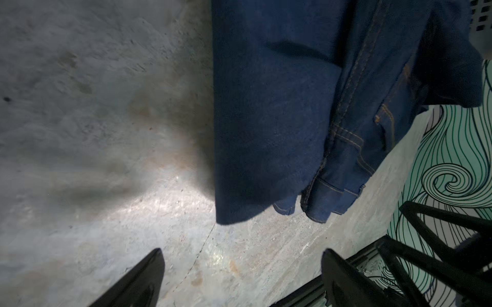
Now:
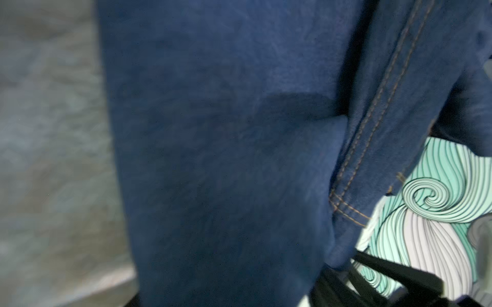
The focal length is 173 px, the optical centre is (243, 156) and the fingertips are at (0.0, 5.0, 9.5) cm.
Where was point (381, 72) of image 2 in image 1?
[364, 30]
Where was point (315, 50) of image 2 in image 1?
[315, 20]
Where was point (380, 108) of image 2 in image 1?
[365, 57]
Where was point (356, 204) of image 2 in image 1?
[349, 127]
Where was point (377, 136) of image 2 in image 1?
[363, 77]
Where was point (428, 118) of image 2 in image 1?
[400, 61]
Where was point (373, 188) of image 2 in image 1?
[361, 114]
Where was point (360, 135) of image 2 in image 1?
[351, 79]
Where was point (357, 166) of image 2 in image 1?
[350, 100]
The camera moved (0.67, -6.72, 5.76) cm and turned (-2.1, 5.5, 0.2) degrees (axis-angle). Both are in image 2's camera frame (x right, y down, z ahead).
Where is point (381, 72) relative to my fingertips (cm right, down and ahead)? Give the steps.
Same point in image 1: (364, 30)
Lens distortion: small, but non-square pixels can throw off triangulation
Depth ≈ 10.0 cm
Right of the camera ≈ 8.0 cm
Down from the camera ≈ -4.6 cm
From the fingertips = (right, down, depth) - fingertips = (8.0, -4.6, 10.0) - (0.0, 5.0, 9.5) = (8.0, -9.6, 0.5) cm
Would the fingertips close on that exact spot? no
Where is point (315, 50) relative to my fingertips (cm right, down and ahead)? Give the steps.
Same point in image 1: (315, 20)
Lens distortion: small, but non-square pixels can throw off triangulation
Depth ≈ 8.4 cm
Right of the camera ≈ 3.5 cm
Down from the camera ≈ -4.8 cm
From the fingertips = (right, down, depth) - fingertips = (3.5, -4.8, 8.4) - (0.0, 5.0, 9.5) = (3.5, -9.8, -1.1) cm
Would the fingertips close on that exact spot? no
